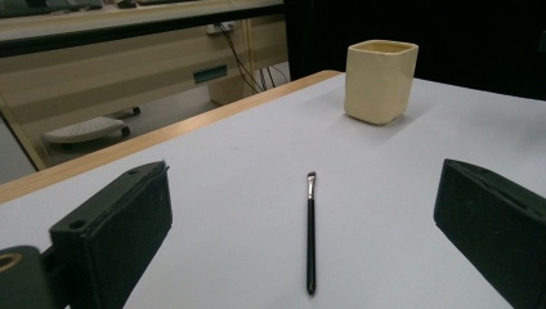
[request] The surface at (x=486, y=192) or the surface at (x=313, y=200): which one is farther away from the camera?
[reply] The surface at (x=313, y=200).
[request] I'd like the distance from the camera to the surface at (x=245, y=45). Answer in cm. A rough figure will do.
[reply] About 162 cm.
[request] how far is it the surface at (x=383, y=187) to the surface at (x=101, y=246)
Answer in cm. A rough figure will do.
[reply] About 30 cm.
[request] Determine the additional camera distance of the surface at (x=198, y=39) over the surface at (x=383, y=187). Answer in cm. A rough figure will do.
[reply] About 113 cm.
